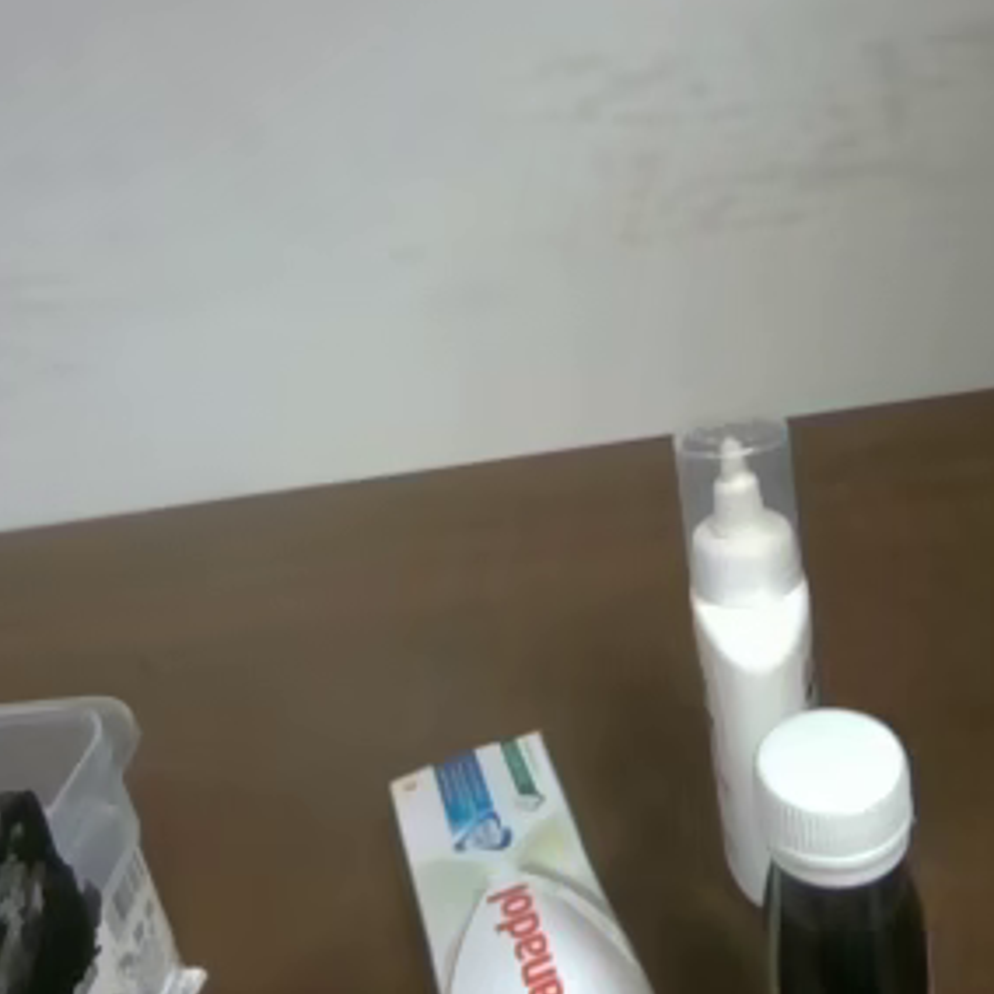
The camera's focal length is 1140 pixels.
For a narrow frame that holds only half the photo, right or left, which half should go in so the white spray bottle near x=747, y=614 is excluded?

left

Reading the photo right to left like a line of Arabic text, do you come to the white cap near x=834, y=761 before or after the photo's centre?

before

